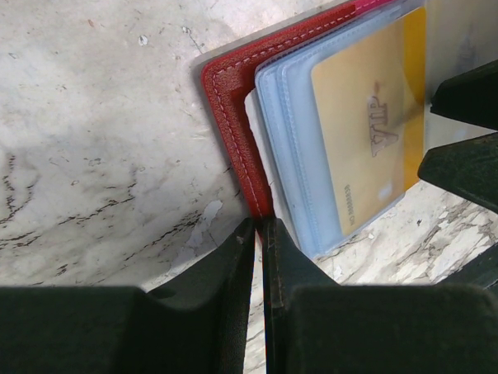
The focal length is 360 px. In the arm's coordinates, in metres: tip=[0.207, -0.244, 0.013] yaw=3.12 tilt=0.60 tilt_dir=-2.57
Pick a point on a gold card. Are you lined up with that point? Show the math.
Gold card: at (369, 78)
Going straight down, the gripper lands at: (256, 220)
Offset right in the picture ≈ 0.041 m
Offset up in the picture ≈ 0.058 m
Picture right, in the arm's axes = (cos(yaw), sin(yaw)) = (cos(3.12), sin(3.12)) = (-1.000, 0.022)
Picture up, in the arm's axes = (-sin(yaw), cos(yaw)) = (-0.022, -1.000)
Move = offset right × picture right + offset up × picture up = 0.041 × (-1.000, 0.022) + 0.058 × (-0.022, -1.000) = (-0.042, -0.057) m
Target = tip + move = (0.207, -0.244) + (-0.042, -0.057) = (0.165, -0.301) m
Distance to move = √((-0.042)² + (-0.057)²) = 0.071 m
Lined up (within 0.02 m)? 0.071 ≥ 0.02, so no
